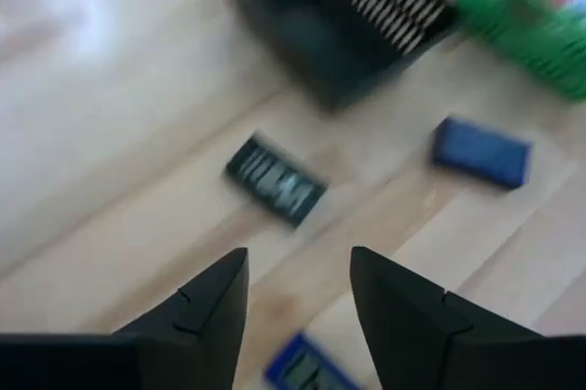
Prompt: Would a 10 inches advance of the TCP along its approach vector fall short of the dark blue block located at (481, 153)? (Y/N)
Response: N

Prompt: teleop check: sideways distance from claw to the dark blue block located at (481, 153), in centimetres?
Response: 13.5 to the right

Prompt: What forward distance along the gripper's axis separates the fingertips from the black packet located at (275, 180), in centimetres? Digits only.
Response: 12.3

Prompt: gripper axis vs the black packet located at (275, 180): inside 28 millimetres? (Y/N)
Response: Y

